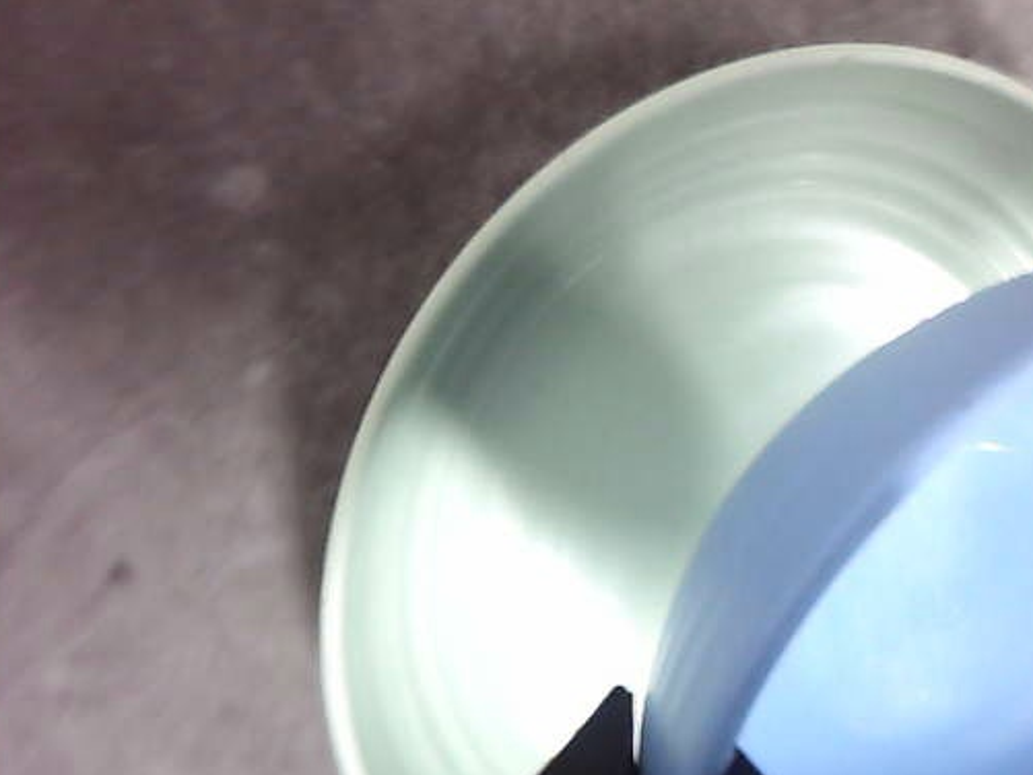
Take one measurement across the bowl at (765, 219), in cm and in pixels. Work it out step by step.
Real span ~ 16.6 cm
Edges: (323, 666), (998, 74)
Span in the image = sqrt((998 - 323)**2 + (666 - 74)**2) = 898 px
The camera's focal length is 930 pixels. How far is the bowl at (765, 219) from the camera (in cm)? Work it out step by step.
Distance from the camera = focal length * real span / span in the image = 930 * 16.6 / 898 = 17.2 cm
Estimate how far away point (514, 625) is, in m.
0.188
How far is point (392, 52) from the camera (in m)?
0.160
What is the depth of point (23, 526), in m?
0.159
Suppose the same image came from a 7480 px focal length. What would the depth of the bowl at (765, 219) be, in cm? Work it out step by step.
Distance from the camera = focal length * real span / span in the image = 7480 * 16.6 / 898 = 138.3 cm
